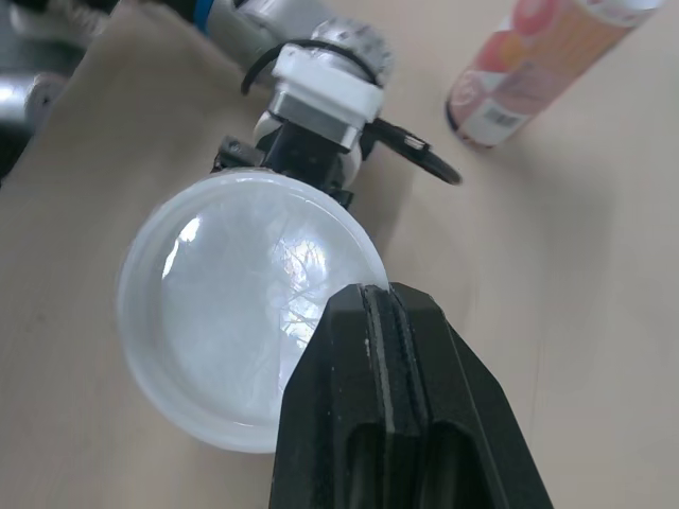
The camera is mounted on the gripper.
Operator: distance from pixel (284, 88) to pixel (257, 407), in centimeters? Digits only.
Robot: 12.7
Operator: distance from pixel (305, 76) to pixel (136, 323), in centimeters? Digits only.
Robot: 11.8
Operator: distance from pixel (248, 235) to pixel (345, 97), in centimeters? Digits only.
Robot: 9.0
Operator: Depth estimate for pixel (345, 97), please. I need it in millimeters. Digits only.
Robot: 172
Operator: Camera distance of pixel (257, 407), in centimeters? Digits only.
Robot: 10.8
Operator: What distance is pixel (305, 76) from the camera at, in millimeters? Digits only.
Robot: 170
